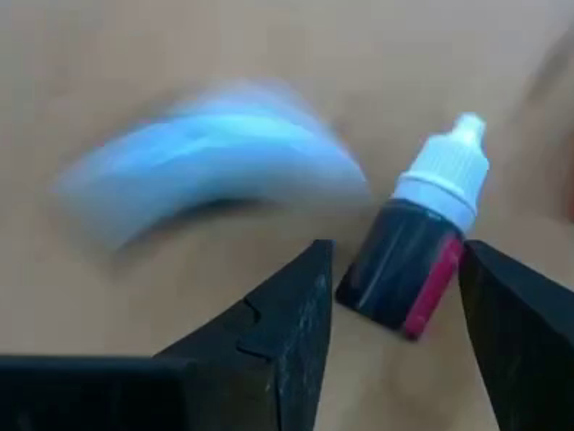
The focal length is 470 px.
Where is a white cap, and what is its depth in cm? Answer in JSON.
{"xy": [441, 183], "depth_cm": 9.5}
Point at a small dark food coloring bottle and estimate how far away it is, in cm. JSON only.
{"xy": [405, 263], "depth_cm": 9.4}
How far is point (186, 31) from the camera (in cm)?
9.9
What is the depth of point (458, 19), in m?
0.104
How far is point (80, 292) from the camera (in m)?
0.101
